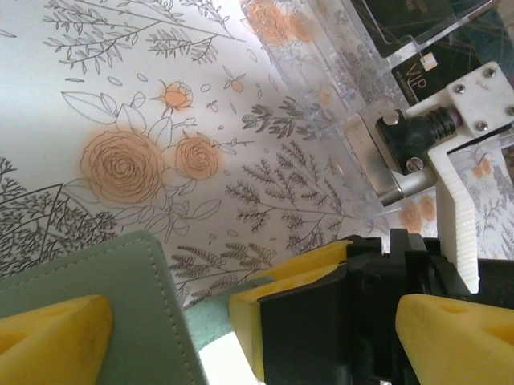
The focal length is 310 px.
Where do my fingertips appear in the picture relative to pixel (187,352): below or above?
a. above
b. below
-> a. above
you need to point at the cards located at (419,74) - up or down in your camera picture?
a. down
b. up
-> b. up
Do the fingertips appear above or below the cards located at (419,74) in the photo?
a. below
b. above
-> a. below
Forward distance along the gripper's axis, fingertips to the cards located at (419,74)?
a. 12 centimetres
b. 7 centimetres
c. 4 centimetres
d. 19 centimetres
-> d. 19 centimetres
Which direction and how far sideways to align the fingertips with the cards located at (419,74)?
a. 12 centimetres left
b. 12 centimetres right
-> b. 12 centimetres right
